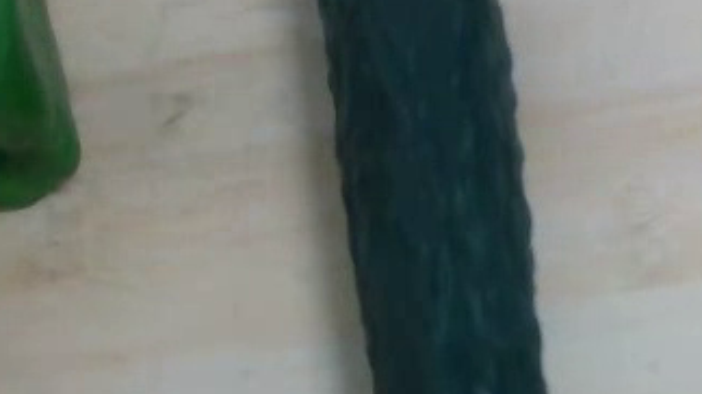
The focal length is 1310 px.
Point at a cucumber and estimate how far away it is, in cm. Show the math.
Location: (427, 143)
Edge pixels: (349, 228), (527, 204)
Apparent size = √((527 − 349)² + (228 − 204)²) = 180 px
Real size ≈ 3.6 cm
Depth = focal length × real size ÷ apparent size = 1310 × 3.6 ÷ 180 = 26.2 cm
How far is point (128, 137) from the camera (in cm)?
29.5
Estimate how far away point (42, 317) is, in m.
0.28
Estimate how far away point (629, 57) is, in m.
0.30
